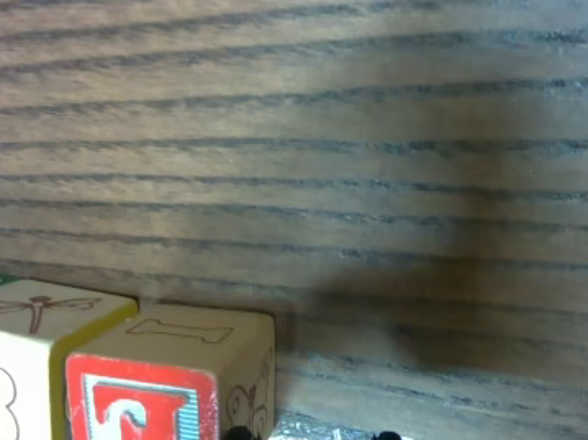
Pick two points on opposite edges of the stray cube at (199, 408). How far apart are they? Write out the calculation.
Physical size ≈ 4.0 cm
Edges: (71, 408), (272, 408)
Size in the image = 272 − 71 = 201 px
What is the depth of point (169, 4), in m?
0.11
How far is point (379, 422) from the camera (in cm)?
11.7
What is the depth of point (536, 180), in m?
0.10
